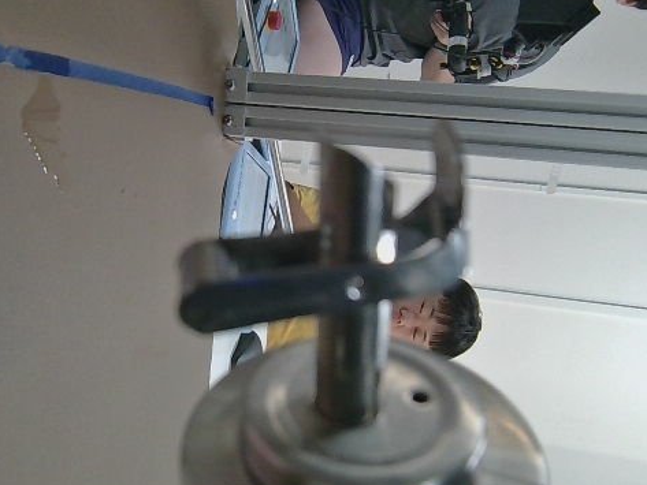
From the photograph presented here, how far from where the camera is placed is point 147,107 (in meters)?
0.452

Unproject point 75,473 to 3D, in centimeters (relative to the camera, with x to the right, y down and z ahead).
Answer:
(-16.3, 15.2, 40.3)

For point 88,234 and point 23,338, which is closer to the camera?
point 23,338

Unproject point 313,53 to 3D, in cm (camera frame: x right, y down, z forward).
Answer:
(-2.3, -42.8, 144.7)

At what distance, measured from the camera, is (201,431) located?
169 millimetres

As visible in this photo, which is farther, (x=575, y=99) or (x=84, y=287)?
(x=575, y=99)

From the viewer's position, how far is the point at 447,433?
0.158 m

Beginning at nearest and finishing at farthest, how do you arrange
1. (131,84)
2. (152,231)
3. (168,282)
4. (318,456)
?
(318,456)
(131,84)
(152,231)
(168,282)

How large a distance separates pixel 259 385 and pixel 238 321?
0.034 metres

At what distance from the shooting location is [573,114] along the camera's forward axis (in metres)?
0.552

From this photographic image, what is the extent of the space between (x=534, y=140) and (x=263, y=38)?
1.771ft

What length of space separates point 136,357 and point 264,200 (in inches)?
25.53

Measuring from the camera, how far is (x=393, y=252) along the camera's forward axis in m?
0.168

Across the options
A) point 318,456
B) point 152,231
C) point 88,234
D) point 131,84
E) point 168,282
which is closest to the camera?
point 318,456

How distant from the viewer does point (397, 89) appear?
572 millimetres

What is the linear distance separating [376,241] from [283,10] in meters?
1.020

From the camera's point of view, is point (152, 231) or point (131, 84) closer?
point (131, 84)

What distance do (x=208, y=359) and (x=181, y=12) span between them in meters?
0.349

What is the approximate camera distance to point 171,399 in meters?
0.563

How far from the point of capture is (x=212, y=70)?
567 mm

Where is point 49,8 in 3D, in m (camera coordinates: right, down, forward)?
(-0.143, -0.123, 0.325)

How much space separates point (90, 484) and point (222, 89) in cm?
35.9

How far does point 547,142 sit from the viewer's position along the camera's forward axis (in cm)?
55.7
